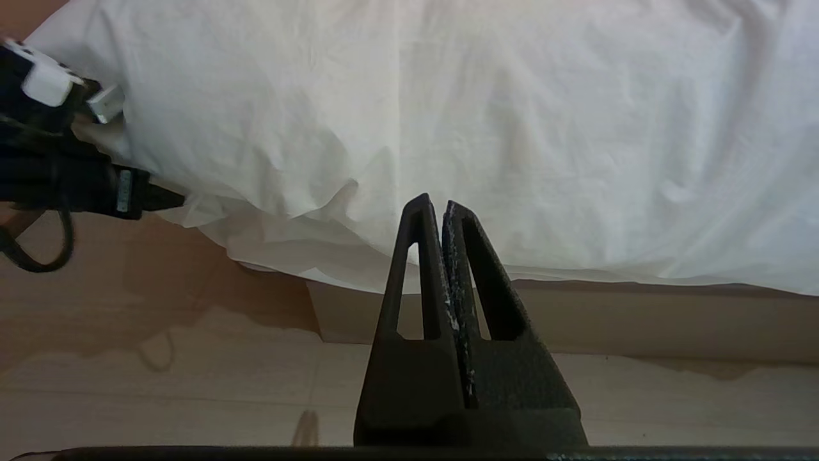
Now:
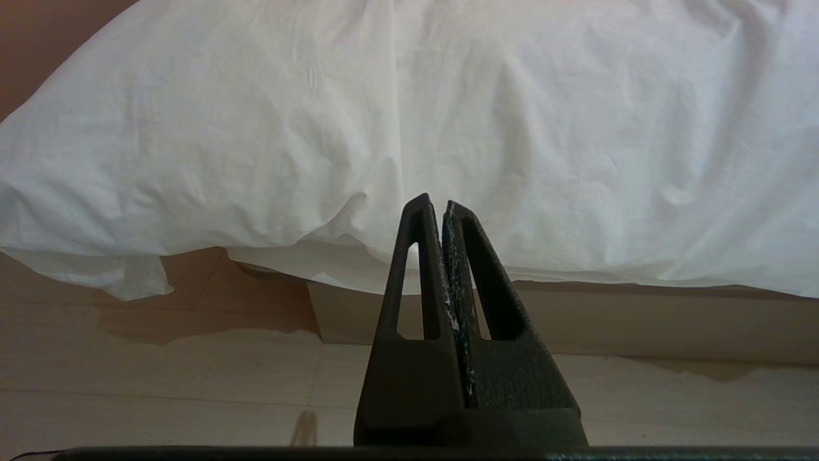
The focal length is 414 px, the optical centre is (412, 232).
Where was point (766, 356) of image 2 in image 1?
[767, 355]
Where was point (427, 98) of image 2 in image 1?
[426, 95]
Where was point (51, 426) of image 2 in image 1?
[51, 425]
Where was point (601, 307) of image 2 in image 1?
[601, 306]
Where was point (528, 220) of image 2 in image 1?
[528, 218]
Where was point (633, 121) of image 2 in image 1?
[633, 119]
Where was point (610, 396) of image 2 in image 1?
[610, 395]
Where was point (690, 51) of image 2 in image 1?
[691, 48]
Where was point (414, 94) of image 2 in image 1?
[413, 91]
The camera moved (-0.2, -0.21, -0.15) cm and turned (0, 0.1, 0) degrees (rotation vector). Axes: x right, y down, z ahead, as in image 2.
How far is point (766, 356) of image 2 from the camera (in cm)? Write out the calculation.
Same point in image 1: (767, 355)
Lens distortion: small
With the camera's turn undone = (767, 355) rotated by (0, -0.1, 0) degrees = (766, 355)
Disparity in y = 355 − 356 = -1 px, too small to triangulate
Estimated depth ≈ 77.2 cm
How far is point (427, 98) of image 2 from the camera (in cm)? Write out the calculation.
Same point in image 1: (426, 95)
Lens distortion: small
With the camera's turn undone = (426, 95) rotated by (0, -0.1, 0) degrees = (425, 95)
Disparity in y = 95 − 98 = -3 px, too small to triangulate
Estimated depth ≈ 38.5 cm
